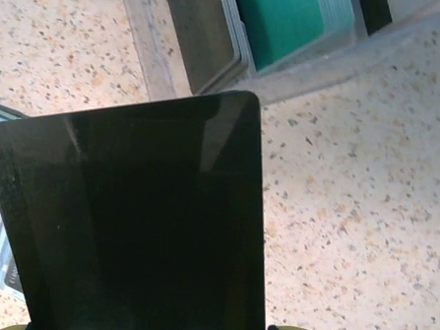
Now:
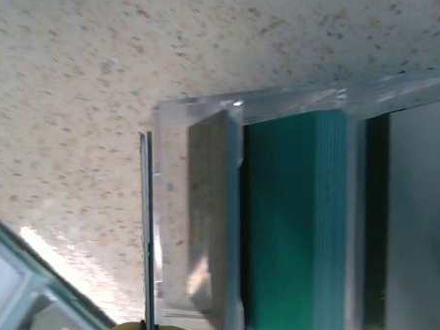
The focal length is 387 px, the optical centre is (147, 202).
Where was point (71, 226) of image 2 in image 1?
[62, 77]
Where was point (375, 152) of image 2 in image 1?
out of view
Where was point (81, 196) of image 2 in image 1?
[65, 45]
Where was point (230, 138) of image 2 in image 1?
out of view
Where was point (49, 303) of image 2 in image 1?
hidden
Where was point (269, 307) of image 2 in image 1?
[267, 16]
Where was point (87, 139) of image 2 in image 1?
out of view
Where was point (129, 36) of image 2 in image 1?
out of view
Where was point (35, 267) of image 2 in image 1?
hidden
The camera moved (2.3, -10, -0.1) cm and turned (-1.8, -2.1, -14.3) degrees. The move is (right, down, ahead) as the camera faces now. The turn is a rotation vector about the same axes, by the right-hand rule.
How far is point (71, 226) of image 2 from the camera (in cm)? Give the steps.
Match in image 1: (62, 77)
Lens distortion: small
Without the rotation = (62, 77) rotated by (1.8, 2.1, 14.3) degrees = (111, 49)
Shift in y = 49 - 226 = -177 px
Pixels from centre = 49 - 202 = -153 px
Depth = (focal length * move down - pixels from centre * move ahead) / shift = (387 * (-10) - (-153) * (-0.1)) / (-177) = (-3870 - 15.3) / (-177) = -3885.3 / (-177) = 22.0 cm
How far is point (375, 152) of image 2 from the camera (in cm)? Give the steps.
Match in image 1: out of view, so can't triangulate
Estimated depth: about 13.1 cm
